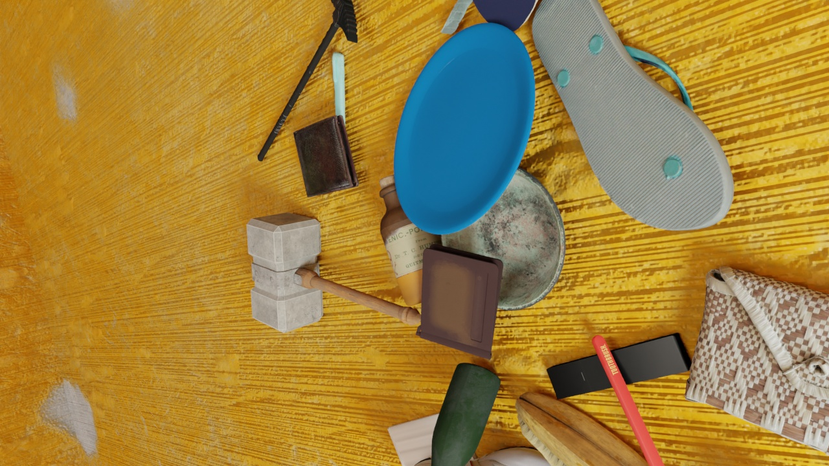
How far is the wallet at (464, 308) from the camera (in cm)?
64.9
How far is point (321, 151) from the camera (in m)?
0.811
